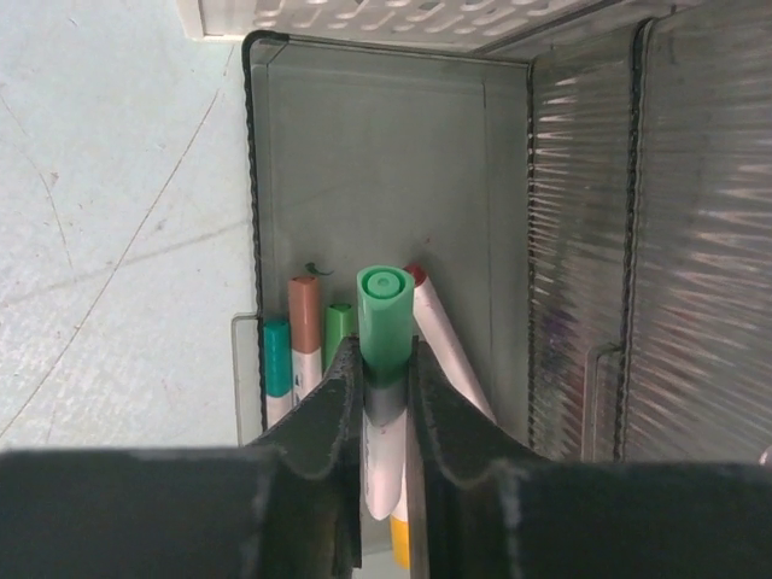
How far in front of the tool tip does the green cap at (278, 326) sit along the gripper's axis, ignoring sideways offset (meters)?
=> 0.044 metres
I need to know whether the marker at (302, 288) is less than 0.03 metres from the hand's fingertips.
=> Nope
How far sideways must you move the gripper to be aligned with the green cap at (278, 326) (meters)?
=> 0.046 metres to the left
